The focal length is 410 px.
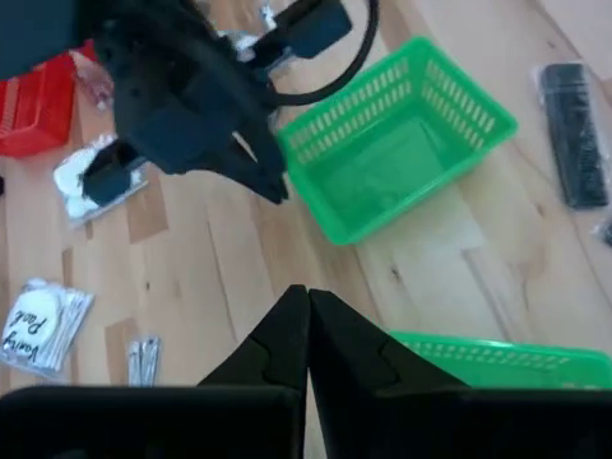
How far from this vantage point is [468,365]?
29.6 cm

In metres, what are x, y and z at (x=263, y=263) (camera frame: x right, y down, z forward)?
(-0.039, 0.030, 0.372)

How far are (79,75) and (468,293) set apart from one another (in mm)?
502

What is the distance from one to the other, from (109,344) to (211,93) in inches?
11.96

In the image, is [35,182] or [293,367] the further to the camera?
[35,182]

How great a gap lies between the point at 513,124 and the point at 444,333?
157 mm

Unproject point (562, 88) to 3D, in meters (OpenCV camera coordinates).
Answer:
(0.208, -0.115, 0.355)

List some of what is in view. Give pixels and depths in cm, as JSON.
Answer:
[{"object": "green basket", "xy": [394, 134], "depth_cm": 38.0}]

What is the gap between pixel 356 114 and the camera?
14.41 inches

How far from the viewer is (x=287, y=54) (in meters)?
0.23

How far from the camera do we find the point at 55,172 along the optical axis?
436 mm

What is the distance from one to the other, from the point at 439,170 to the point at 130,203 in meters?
0.31

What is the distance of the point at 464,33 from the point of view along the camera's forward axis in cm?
39.4

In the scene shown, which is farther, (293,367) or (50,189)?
(50,189)

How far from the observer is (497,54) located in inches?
14.96

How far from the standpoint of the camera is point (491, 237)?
33.4 cm

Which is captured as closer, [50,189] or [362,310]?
[362,310]

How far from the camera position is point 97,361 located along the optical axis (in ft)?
1.25
